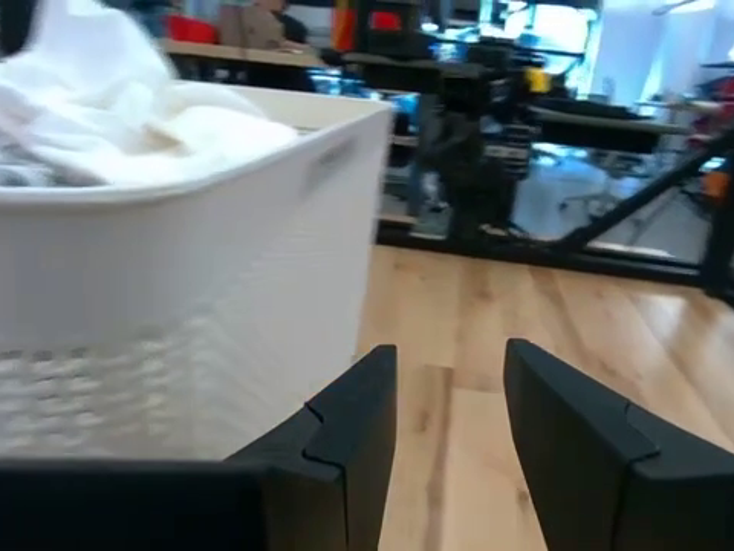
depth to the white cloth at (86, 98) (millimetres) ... 246
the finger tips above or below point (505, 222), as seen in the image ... below
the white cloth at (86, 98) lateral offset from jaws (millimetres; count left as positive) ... 173
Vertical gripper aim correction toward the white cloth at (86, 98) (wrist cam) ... up
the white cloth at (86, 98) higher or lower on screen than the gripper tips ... higher
